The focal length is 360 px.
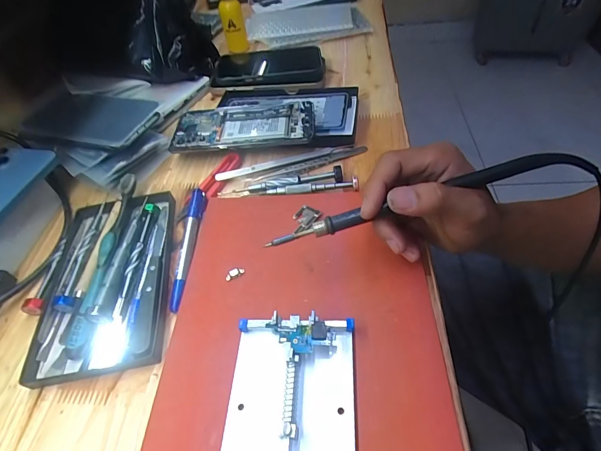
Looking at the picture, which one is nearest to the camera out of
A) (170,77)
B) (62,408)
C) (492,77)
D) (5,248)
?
(62,408)

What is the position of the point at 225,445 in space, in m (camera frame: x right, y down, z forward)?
(-0.046, 0.135, 0.220)

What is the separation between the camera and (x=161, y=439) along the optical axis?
226 millimetres

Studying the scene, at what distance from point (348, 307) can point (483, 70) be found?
152.0 cm

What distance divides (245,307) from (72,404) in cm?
13.7

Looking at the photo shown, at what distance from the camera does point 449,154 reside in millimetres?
250

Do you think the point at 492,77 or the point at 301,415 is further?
the point at 492,77

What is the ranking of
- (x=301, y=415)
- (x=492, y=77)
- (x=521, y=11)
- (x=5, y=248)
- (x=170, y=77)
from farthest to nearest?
1. (x=492, y=77)
2. (x=521, y=11)
3. (x=170, y=77)
4. (x=5, y=248)
5. (x=301, y=415)

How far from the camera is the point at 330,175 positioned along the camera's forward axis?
0.36 metres

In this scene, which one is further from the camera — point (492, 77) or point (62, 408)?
point (492, 77)

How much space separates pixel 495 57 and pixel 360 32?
1.16 metres

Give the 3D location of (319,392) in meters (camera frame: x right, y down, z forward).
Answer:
(0.013, 0.107, 0.231)

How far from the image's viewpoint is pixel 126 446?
0.765ft

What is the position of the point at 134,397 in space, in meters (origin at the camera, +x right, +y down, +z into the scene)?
(-0.118, 0.121, 0.253)

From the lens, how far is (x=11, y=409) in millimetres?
255

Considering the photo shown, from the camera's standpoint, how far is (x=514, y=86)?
1.45 meters

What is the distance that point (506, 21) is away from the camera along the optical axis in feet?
4.20

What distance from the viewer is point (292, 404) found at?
0.745 feet

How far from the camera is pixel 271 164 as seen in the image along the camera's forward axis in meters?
0.38

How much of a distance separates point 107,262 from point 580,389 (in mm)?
467

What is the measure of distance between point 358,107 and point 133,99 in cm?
26.3

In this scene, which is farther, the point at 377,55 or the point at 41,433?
the point at 377,55

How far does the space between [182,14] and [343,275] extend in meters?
0.41
